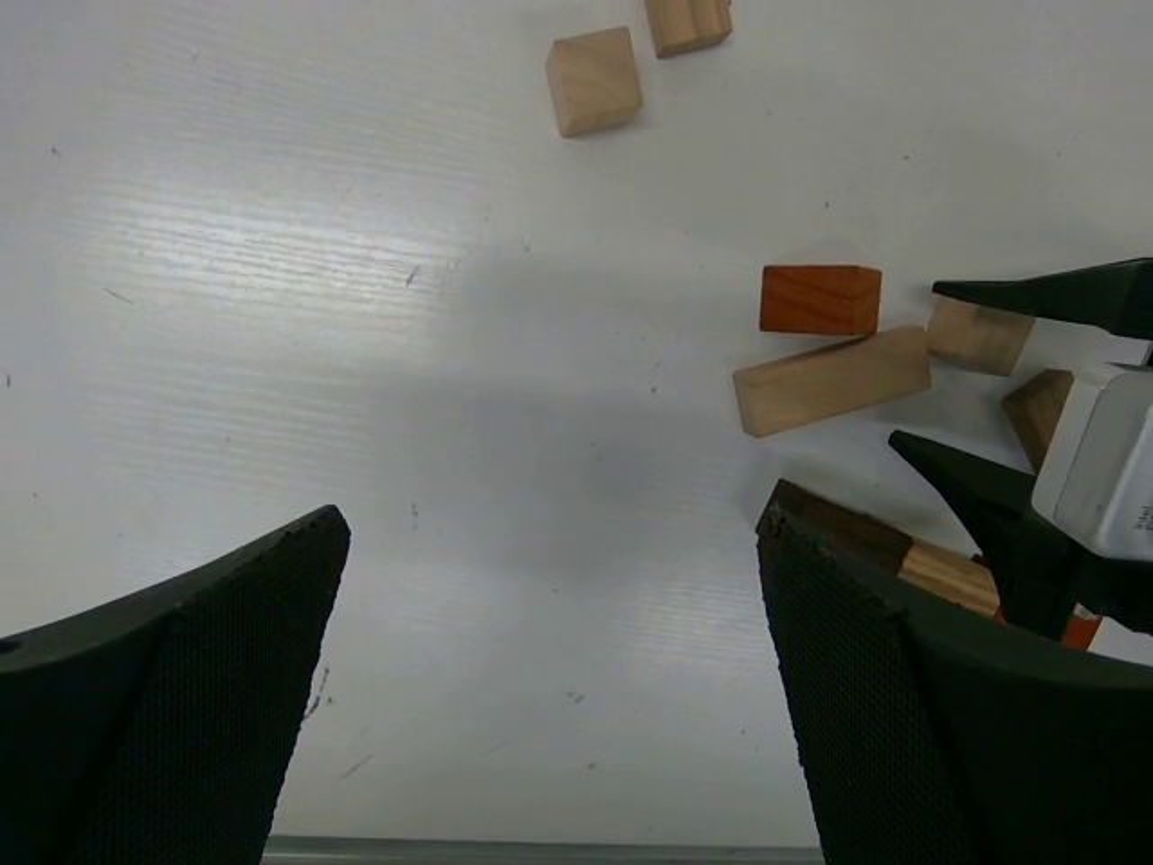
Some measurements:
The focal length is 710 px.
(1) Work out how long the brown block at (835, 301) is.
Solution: about 0.053 m
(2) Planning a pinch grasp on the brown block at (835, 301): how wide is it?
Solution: about 0.028 m
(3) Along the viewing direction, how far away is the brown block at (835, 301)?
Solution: about 0.302 m
